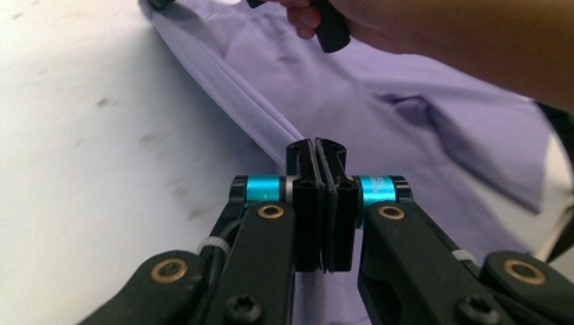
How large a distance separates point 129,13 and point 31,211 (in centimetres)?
26.1

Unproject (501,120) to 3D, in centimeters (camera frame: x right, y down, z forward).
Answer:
(24.8, -4.9, 34.6)

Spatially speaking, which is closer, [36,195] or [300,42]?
[36,195]

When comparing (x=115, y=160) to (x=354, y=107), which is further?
(x=354, y=107)

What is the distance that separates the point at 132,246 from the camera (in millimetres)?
152

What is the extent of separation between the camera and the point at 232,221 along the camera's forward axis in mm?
79

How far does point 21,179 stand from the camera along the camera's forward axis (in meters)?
0.164

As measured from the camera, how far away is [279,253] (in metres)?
0.060

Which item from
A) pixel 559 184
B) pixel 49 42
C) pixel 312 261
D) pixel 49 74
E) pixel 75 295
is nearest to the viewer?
pixel 312 261

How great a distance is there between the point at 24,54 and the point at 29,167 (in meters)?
0.129

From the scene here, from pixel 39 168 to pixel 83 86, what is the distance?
0.084m

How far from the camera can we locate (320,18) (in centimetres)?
21.8

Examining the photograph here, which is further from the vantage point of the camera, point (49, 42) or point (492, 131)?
point (492, 131)

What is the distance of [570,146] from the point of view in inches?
13.39

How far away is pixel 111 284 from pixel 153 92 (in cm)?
15.4

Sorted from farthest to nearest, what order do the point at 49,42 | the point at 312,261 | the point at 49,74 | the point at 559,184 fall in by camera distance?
1. the point at 559,184
2. the point at 49,42
3. the point at 49,74
4. the point at 312,261

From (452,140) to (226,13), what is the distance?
0.953 feet

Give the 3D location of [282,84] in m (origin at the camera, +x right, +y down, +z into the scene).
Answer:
(-0.005, -0.076, 0.292)

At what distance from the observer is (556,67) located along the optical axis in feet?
0.516

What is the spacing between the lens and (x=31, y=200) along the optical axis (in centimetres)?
15.7

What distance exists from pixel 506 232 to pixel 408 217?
202 mm

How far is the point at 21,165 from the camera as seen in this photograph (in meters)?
0.169

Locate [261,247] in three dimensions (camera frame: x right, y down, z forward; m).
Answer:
(-0.005, 0.017, 0.062)
